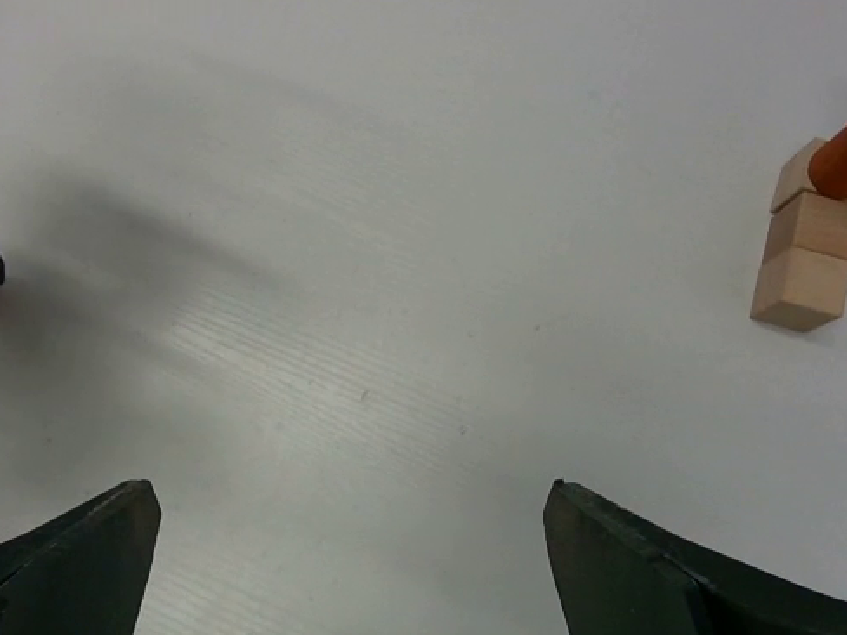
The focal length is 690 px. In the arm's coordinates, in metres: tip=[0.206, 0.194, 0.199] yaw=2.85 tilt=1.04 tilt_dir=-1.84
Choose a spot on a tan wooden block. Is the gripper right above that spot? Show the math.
Tan wooden block: pixel (801, 290)
Going straight down, the gripper lands at: (369, 516)
Error right in the image: about 0.210 m
Error up in the image: about 0.105 m
Image right, in the arm's axes = (cos(yaw), sin(yaw)) = (cos(2.85), sin(2.85)) = (-0.958, 0.287)
Image up, in the arm's axes = (-sin(yaw), cos(yaw)) = (-0.287, -0.958)
Move = error right * image right + error up * image up = 0.210 * (-0.958, 0.287) + 0.105 * (-0.287, -0.958) = (-0.231, -0.040) m
Goal = tip + move = (0.206, 0.194) + (-0.231, -0.040) = (-0.025, 0.154) m
Distance to move = sqrt((-0.231)^2 + (-0.040)^2) = 0.234 m
Lined up (within 0.02 m)? 0.234 >= 0.02, so no
